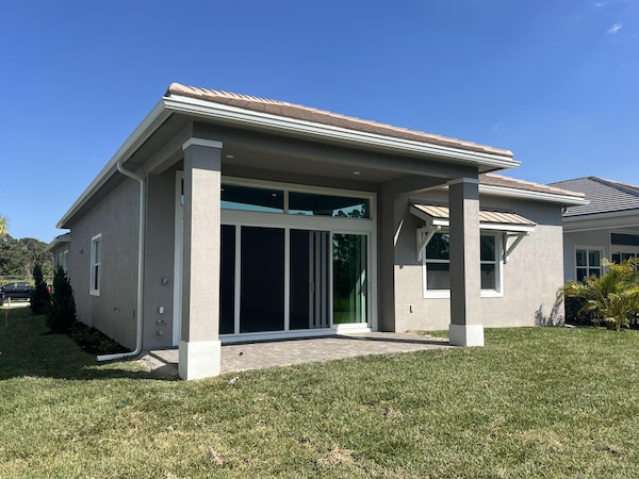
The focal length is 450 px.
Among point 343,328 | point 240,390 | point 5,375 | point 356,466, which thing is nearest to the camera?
point 356,466

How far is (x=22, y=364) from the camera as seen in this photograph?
25.0 ft

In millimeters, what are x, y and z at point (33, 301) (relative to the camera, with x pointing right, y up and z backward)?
(-12464, -2715, -19802)

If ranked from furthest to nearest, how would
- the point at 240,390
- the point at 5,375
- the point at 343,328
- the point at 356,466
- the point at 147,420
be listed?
the point at 343,328 → the point at 5,375 → the point at 240,390 → the point at 147,420 → the point at 356,466

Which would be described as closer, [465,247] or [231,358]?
[231,358]

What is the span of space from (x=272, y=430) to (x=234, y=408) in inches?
28.3

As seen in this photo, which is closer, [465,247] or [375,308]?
[465,247]

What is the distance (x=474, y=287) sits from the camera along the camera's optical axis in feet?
28.0

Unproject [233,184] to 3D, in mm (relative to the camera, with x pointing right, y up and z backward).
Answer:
(-1687, 1082, -8945)

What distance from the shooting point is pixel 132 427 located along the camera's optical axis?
4352 millimetres

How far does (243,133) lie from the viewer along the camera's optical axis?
6.57 m

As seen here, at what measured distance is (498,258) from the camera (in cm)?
1188

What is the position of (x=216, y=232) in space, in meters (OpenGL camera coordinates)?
(-1.40, 0.10, -6.19)

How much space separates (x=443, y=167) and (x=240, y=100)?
4.13 m

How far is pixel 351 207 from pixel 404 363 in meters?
4.63

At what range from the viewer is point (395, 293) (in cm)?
1037

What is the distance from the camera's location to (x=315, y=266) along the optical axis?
10097 millimetres

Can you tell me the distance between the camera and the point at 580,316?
42.6ft

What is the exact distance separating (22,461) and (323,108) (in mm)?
7072

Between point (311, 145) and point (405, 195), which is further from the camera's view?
point (405, 195)

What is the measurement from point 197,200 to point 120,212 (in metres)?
4.88

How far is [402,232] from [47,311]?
10.2 metres

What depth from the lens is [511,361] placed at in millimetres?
7101
